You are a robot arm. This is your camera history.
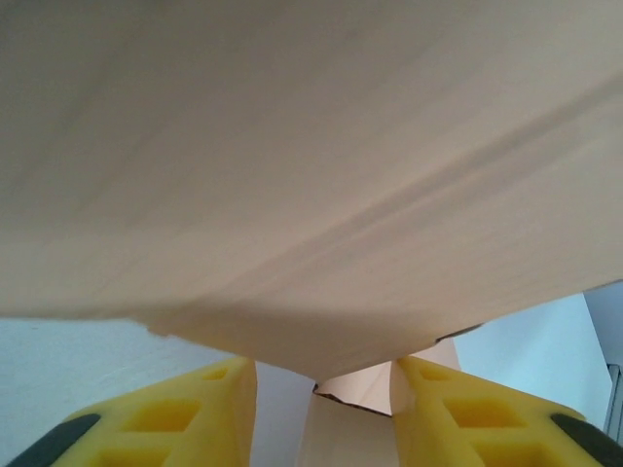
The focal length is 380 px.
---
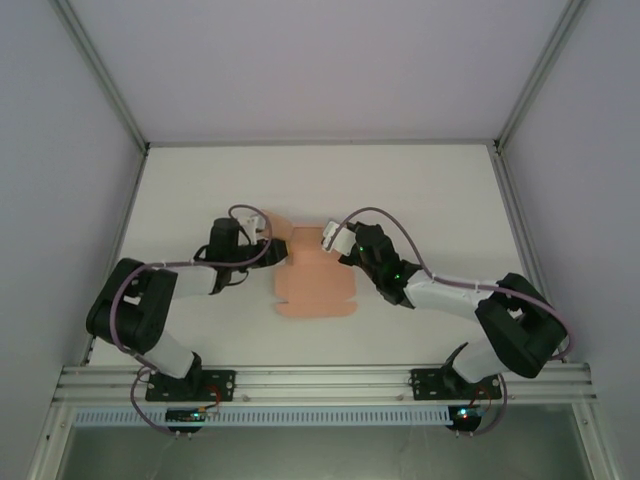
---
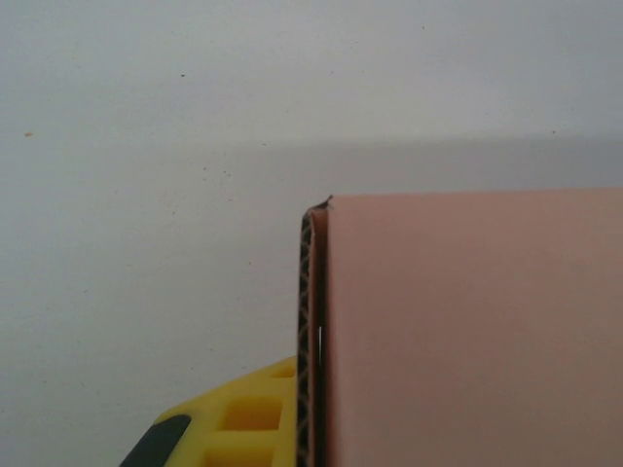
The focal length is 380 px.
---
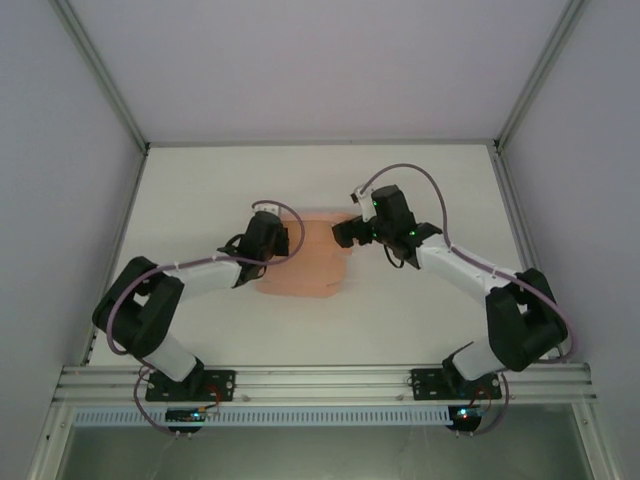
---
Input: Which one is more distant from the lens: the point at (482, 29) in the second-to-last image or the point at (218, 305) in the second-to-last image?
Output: point at (482, 29) in the second-to-last image
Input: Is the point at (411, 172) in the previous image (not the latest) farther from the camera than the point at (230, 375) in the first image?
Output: Yes
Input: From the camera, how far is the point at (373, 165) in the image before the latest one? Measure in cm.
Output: 20.7
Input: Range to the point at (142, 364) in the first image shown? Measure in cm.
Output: 12.0
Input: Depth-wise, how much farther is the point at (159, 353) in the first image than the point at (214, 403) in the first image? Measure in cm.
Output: 5.7
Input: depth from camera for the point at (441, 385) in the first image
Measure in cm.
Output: 7.3
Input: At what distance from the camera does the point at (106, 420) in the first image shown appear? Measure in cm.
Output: 6.3
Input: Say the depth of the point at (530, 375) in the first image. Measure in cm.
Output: 34.8
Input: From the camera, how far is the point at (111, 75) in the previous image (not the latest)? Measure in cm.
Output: 20.9
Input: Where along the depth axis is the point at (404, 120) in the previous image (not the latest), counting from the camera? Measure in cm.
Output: 22.5
